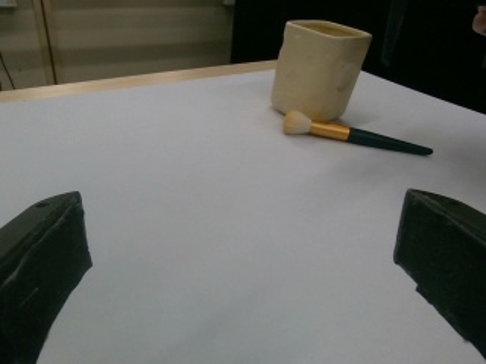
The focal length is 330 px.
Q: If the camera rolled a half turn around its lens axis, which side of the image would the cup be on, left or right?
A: Left.
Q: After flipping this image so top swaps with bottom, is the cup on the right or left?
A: Right.
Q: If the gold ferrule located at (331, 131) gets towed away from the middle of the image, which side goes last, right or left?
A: Left.
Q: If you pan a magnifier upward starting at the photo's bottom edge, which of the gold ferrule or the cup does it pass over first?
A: The gold ferrule.
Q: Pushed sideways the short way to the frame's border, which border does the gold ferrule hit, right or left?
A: Right.
